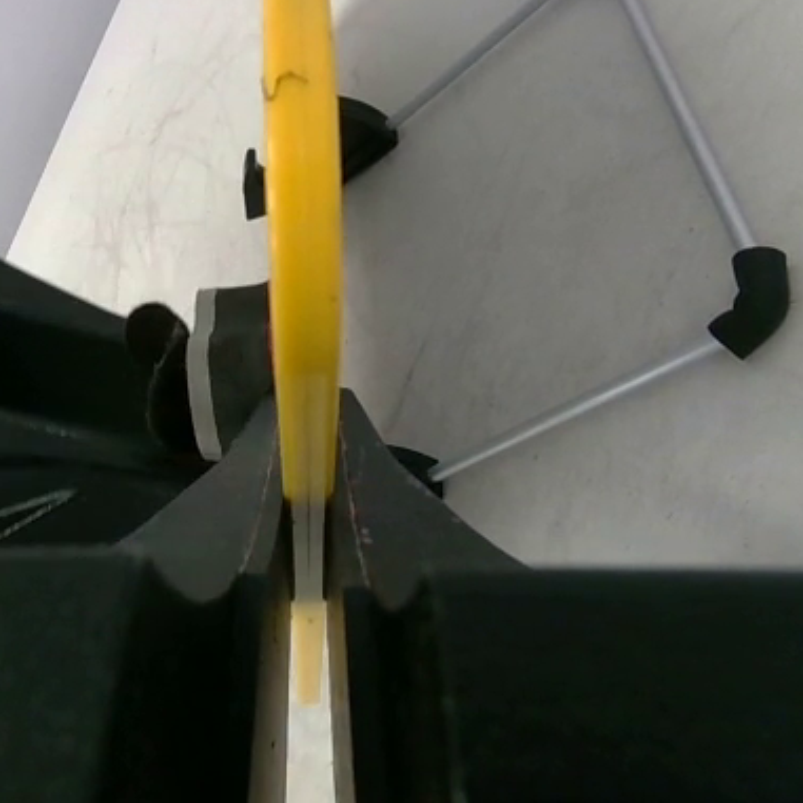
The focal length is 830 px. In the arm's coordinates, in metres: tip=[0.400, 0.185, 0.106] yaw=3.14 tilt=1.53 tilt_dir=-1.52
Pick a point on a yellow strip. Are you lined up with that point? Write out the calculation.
Yellow strip: pixel (302, 150)
Spot straight below the gripper: (607, 533)
Error right in the picture ≈ 0.063 m, ignoring height (the point only appears left of the landing spot because of the viewpoint)
Error up in the picture ≈ -0.019 m, ignoring height (the point only appears above the landing spot because of the viewpoint)
Picture right, in the arm's axes = (cos(yaw), sin(yaw)) = (cos(3.14), sin(3.14)) = (-1.000, 0.002)
Picture up, in the arm's axes = (-sin(yaw), cos(yaw)) = (-0.002, -1.000)
Move = error right × picture right + error up × picture up = 0.063 × (-1.000, 0.002) + (-0.019) × (-0.002, -1.000) = (-0.063, 0.019) m
New position = tip + move = (0.400, 0.185) + (-0.063, 0.019) = (0.337, 0.204) m
Length of the move = √((-0.063)² + 0.019²) = 0.066 m
Lined up (within 0.02 m)? 0.066 ≥ 0.02, so no
